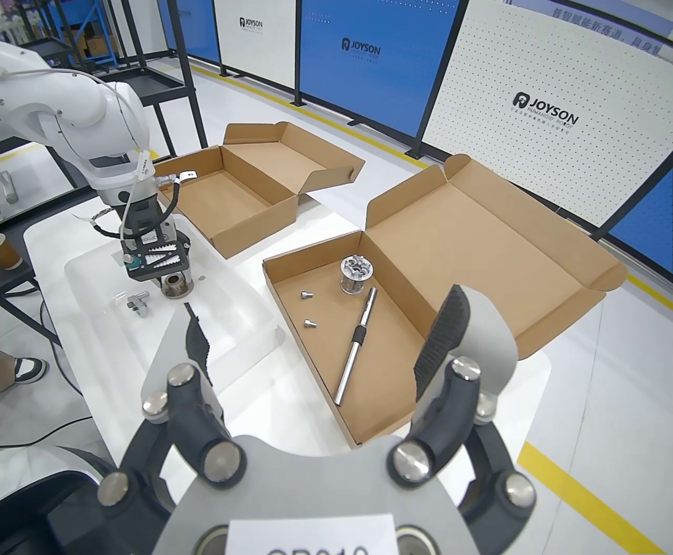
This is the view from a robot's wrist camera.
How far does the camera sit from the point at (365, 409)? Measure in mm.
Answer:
357 millimeters
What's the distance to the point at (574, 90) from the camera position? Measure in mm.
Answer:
1248 millimeters
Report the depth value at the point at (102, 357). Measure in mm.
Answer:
364 millimeters
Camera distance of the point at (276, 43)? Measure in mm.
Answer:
2201 millimeters
